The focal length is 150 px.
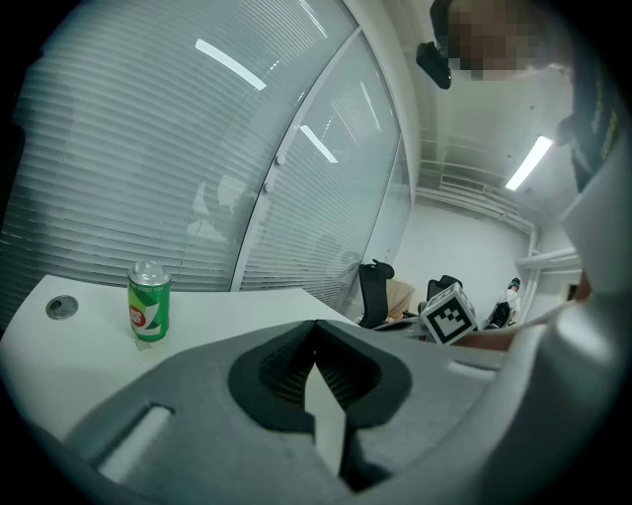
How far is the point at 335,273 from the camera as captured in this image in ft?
3.216

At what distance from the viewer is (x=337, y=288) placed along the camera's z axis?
3.585ft

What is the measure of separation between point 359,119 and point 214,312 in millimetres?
1058

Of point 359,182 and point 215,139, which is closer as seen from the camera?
point 215,139

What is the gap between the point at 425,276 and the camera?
2.672m

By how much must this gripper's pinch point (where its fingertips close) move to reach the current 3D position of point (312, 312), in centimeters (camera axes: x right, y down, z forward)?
(-1.7, 15.6, 36.3)

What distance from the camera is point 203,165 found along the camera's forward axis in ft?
0.957

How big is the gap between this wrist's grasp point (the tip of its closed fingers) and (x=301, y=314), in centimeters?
35.8

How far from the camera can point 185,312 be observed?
23.3 centimetres

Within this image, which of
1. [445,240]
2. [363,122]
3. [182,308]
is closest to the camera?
[182,308]

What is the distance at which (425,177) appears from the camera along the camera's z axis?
104.37 inches

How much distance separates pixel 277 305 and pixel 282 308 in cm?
1.9

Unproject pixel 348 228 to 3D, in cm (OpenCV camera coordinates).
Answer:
(20.6, -13.3, 91.7)

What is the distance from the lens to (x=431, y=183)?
8.465 feet

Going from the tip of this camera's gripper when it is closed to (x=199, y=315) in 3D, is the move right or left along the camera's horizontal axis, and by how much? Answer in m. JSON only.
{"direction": "left", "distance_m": 0.247}

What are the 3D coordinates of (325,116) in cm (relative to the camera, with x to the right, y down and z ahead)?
(4.2, -54.6, 49.3)

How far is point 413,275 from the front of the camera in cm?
279.4

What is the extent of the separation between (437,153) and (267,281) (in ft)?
11.342

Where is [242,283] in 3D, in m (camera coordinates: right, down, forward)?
(-0.250, 0.118, 0.476)

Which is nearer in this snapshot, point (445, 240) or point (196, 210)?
point (196, 210)

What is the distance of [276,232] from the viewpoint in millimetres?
521

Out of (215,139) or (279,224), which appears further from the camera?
(279,224)

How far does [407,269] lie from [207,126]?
11.524 feet

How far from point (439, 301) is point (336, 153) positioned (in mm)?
688

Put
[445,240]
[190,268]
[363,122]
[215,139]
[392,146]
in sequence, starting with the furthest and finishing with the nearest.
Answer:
[445,240], [392,146], [363,122], [190,268], [215,139]

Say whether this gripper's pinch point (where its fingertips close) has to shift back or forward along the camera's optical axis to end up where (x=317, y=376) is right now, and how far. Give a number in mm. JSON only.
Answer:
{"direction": "forward", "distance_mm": 116}

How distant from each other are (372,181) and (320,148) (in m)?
0.608
